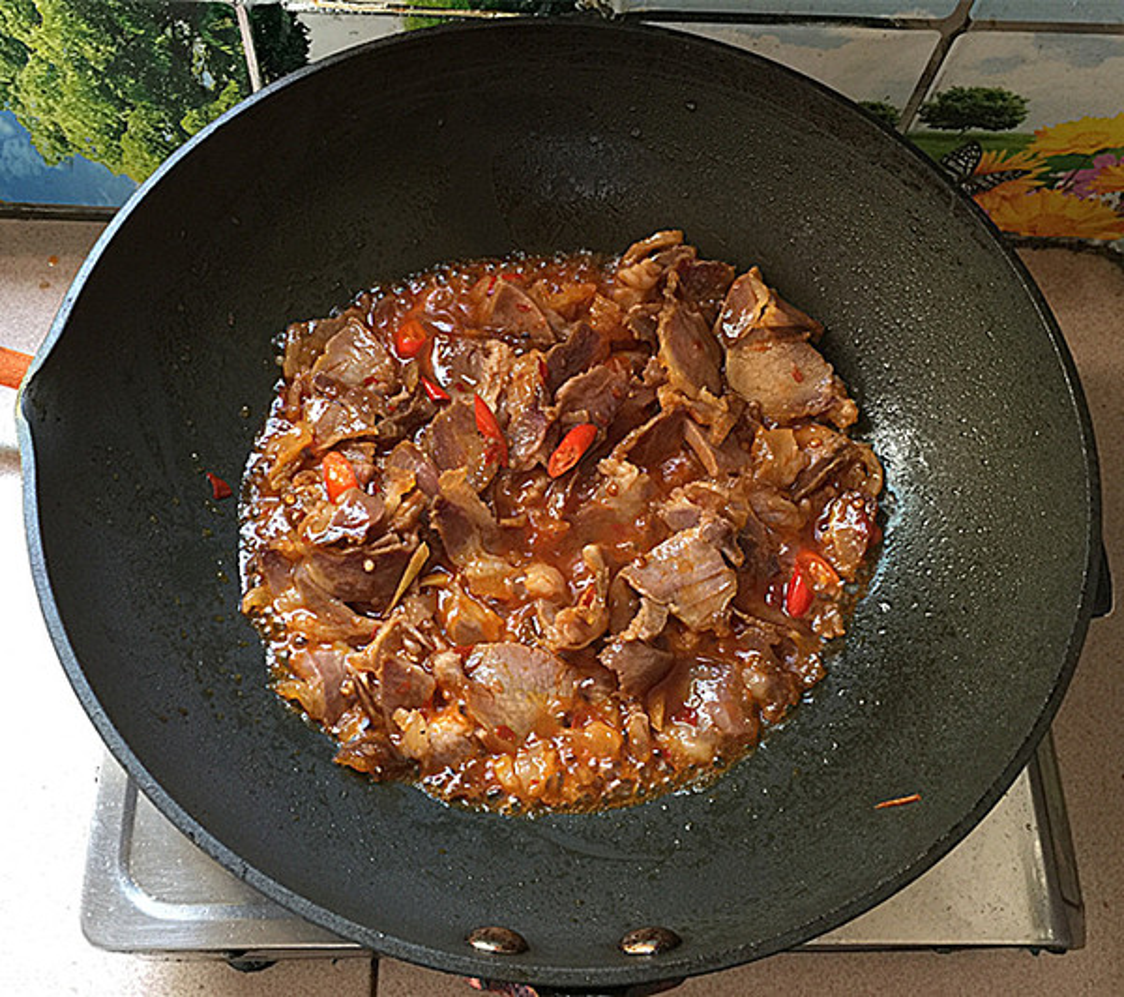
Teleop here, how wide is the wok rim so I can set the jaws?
27.7cm
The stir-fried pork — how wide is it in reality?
17.2cm
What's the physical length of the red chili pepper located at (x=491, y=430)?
2.4cm
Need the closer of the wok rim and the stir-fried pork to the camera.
the wok rim
